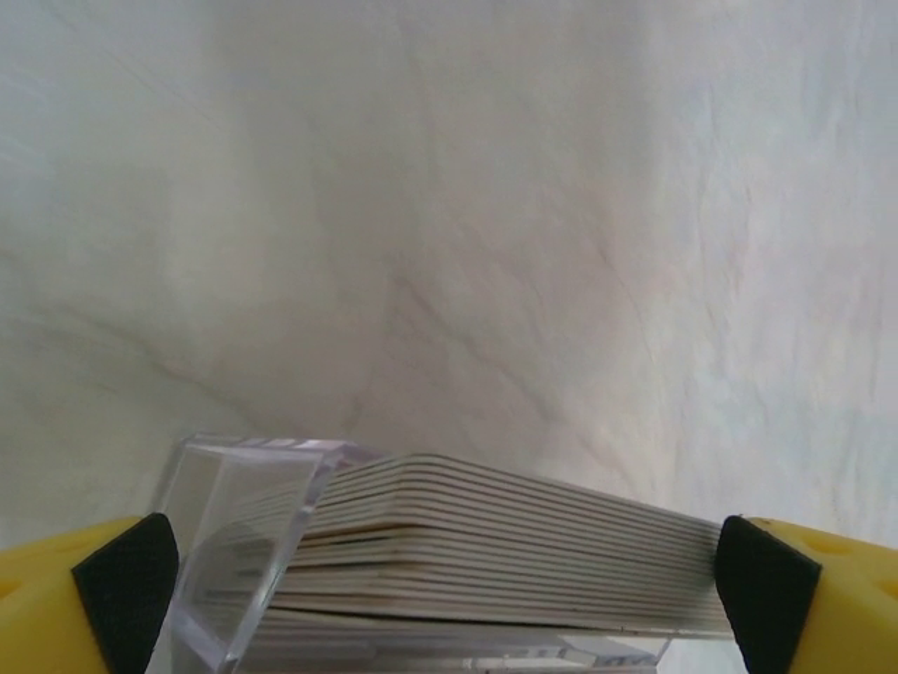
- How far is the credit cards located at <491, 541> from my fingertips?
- 1.7 centimeters
